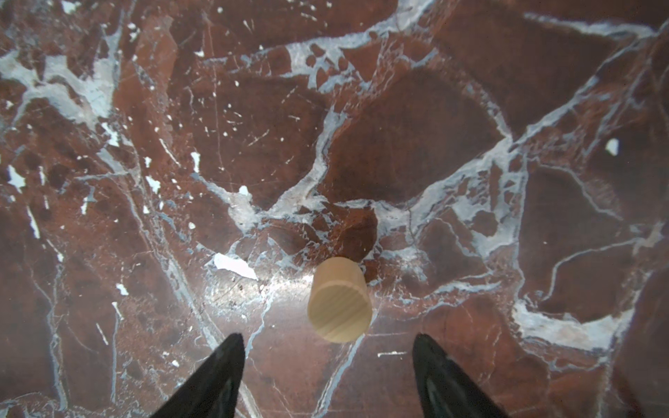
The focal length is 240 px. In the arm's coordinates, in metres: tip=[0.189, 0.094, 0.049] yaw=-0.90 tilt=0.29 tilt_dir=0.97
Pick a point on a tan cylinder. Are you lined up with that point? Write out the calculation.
Tan cylinder: at (340, 301)
Spot straight below the gripper: (326, 320)
Offset right in the image ≈ 0.006 m
Offset up in the image ≈ 0.009 m
Image right, in the arm's axes = (cos(yaw), sin(yaw)) = (cos(-0.90), sin(-0.90)) = (0.622, -0.783)
Image up, in the arm's axes = (-sin(yaw), cos(yaw)) = (0.783, 0.622)
Move = offset right × image right + offset up × image up = 0.006 × (0.622, -0.783) + 0.009 × (0.783, 0.622) = (0.011, 0.001) m
New position = tip + move = (0.189, 0.094) + (0.011, 0.001) = (0.200, 0.095) m
Length of the move = √(0.011² + 0.001²) = 0.011 m
Lined up (within 0.02 m)? 0.011 < 0.02, so yes
